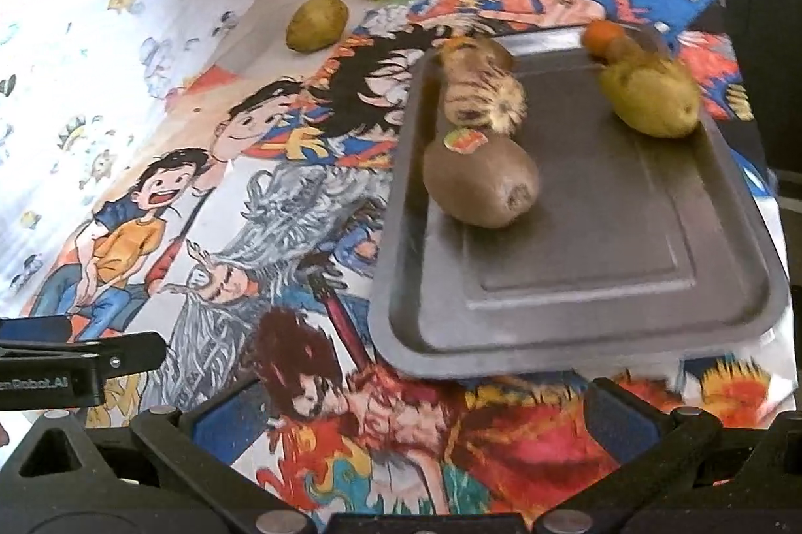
Which way should the gripper drift, right or left, to steer clear of the metal tray at x=643, y=249?
=> left
If you stood in front of the camera facing into its lens, which hand would be on the side of the metal tray at x=643, y=249: right or left?
=> left
